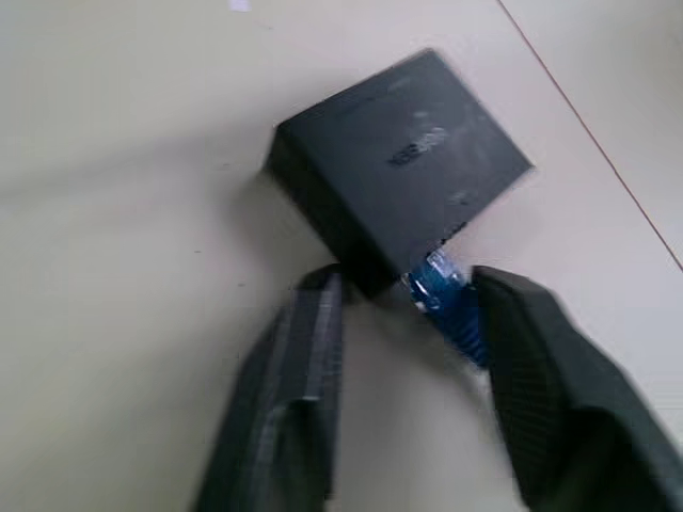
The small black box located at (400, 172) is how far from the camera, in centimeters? 9.8 cm from the camera.
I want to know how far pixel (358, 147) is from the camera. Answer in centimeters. Depth: 9.7 cm.
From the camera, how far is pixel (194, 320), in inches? Around 3.6 in.
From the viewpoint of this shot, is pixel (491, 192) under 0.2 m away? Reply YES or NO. YES
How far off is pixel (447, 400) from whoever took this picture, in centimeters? I'd say 10.0 cm.
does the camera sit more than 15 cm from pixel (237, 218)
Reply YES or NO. NO
